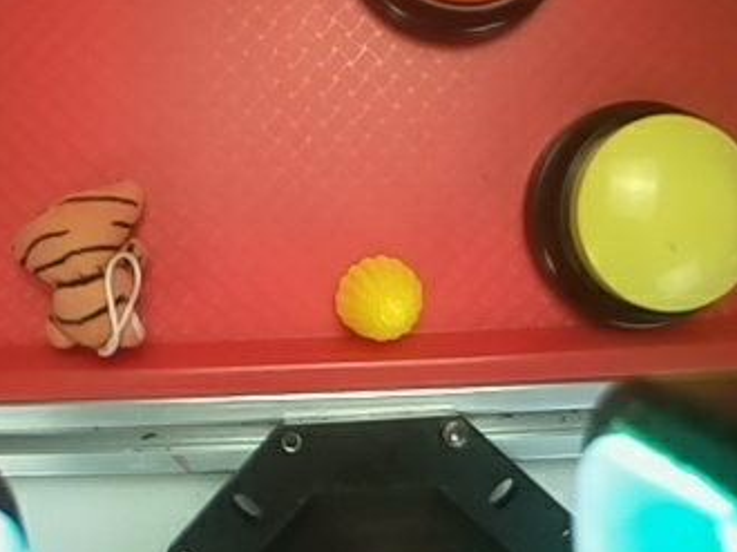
For this image, determine the depth of pixel (452, 253). I need it in centimeters.
29.8 centimetres
Range to pixel (119, 503)? I need it in centimeters.
28.8 centimetres
If you stretched a string from pixel (452, 253) straight to pixel (581, 269), how long would it be? I need it in centimeters.
5.0 centimetres
